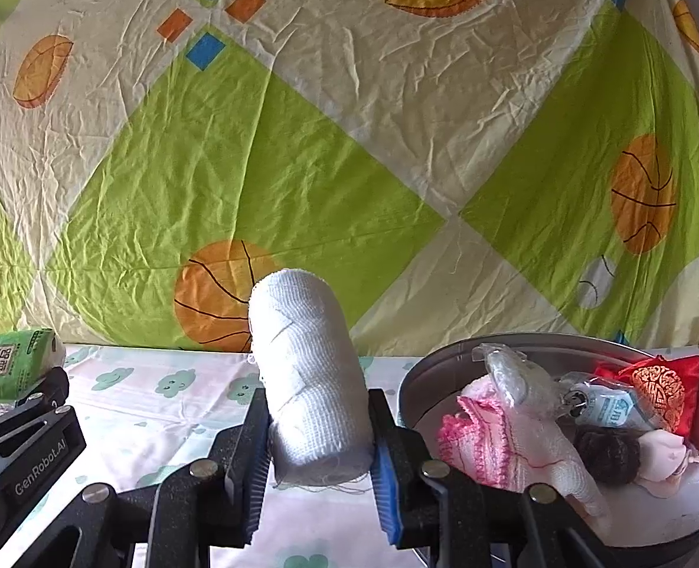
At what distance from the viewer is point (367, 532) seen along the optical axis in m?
0.185

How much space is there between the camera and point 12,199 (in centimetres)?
37.1

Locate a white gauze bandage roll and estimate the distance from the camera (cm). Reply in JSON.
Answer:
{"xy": [312, 372], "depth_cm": 10.4}

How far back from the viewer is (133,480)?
21.2cm

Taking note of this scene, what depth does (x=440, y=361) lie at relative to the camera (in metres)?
0.302

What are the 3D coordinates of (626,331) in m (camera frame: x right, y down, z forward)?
(0.404, 0.060, 0.410)

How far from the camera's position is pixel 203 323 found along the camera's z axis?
42.1cm

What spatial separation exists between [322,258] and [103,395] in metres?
0.301

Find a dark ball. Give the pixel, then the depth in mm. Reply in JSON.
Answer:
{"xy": [607, 454], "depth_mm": 185}

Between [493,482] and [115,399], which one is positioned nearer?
[493,482]

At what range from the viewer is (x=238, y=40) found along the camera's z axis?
327 mm

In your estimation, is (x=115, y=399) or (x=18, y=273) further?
(x=18, y=273)

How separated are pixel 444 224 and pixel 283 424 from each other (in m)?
0.332

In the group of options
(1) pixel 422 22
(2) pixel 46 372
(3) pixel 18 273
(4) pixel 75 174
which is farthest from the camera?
(3) pixel 18 273

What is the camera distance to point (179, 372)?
40.2cm

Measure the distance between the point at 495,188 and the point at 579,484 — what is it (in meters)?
0.313

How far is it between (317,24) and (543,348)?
1.346 feet

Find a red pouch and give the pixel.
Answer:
[660,384]

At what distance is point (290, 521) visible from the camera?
0.638ft

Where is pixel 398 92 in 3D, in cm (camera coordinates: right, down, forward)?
(5.4, -20.0, 34.1)
